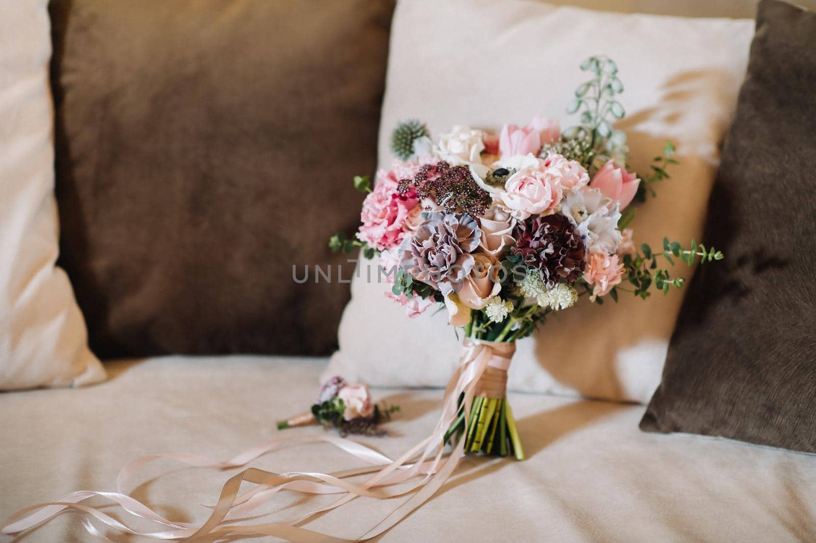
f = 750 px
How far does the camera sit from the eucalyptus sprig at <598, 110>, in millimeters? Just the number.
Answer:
780
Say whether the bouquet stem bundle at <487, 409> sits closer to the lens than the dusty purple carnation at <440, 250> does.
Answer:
nope
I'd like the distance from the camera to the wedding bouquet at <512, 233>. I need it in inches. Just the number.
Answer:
25.2
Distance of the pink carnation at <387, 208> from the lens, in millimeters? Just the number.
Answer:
667
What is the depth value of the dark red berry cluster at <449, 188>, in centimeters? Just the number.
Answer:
64.0
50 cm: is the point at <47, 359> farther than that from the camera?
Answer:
yep
